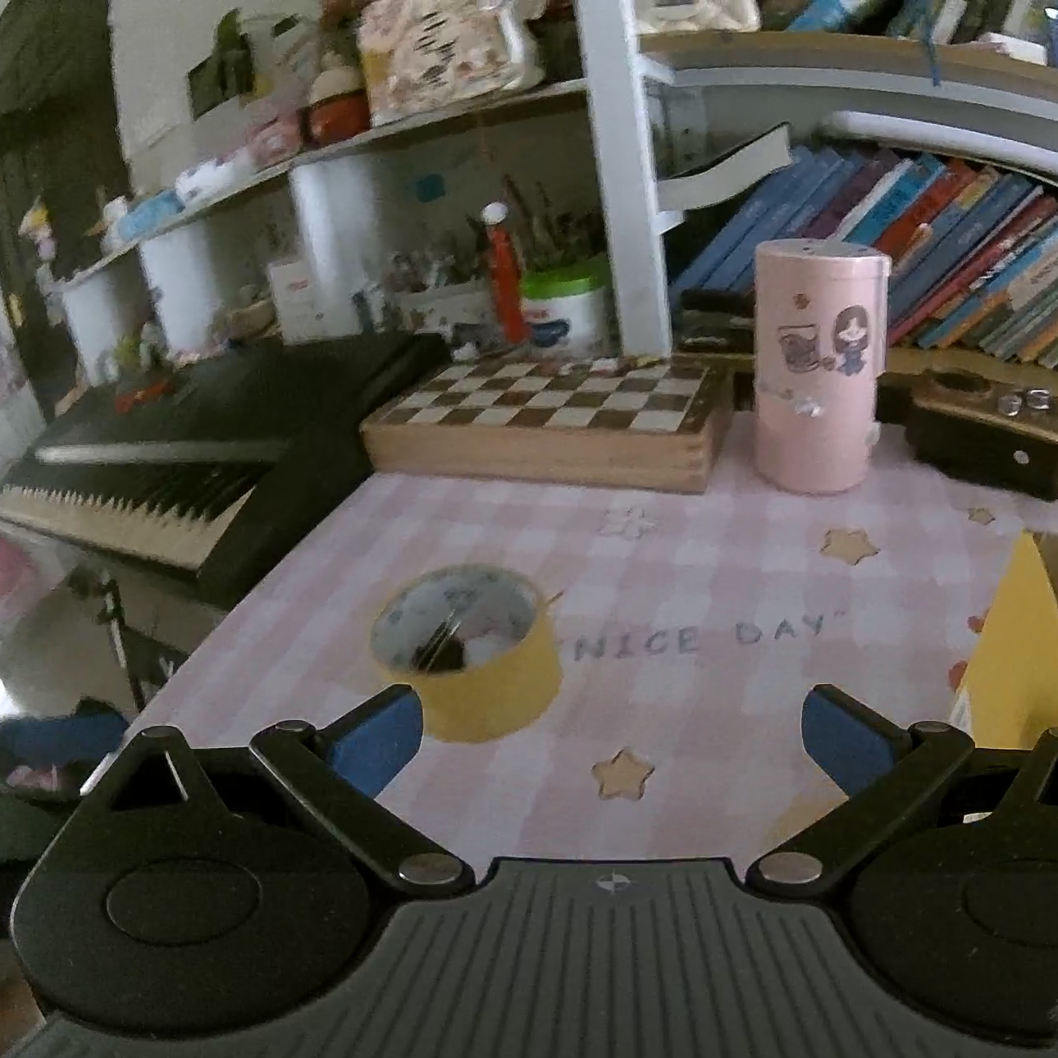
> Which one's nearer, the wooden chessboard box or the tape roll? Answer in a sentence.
The tape roll is closer to the camera.
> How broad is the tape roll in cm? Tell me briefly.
8.1 cm or so.
